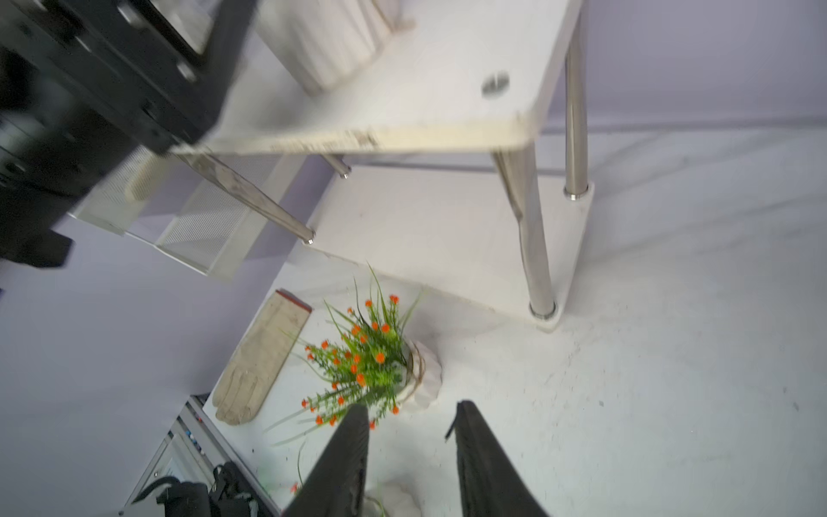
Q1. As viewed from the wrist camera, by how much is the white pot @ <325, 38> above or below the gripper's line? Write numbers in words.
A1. twelve centimetres up

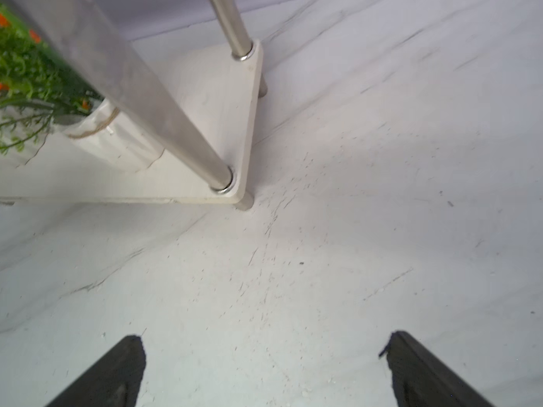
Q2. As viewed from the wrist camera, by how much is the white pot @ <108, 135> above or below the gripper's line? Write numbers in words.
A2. three centimetres up

